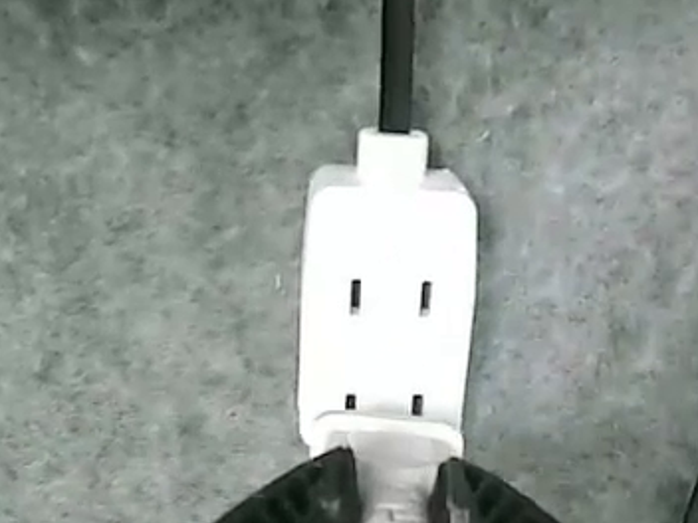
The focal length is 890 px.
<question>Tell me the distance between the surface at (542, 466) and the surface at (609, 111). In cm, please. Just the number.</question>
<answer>7.5</answer>
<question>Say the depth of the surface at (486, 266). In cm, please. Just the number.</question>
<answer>17.3</answer>
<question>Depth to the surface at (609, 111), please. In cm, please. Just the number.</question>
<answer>16.4</answer>
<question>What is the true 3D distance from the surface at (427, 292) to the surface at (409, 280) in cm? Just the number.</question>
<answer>0.4</answer>
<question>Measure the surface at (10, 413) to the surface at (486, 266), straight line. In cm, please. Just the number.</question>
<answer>9.7</answer>
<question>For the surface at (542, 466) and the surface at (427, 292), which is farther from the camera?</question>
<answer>surface at (542, 466)</answer>
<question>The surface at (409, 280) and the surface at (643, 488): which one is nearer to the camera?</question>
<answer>surface at (409, 280)</answer>
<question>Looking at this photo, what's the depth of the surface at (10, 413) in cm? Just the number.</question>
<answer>18.1</answer>
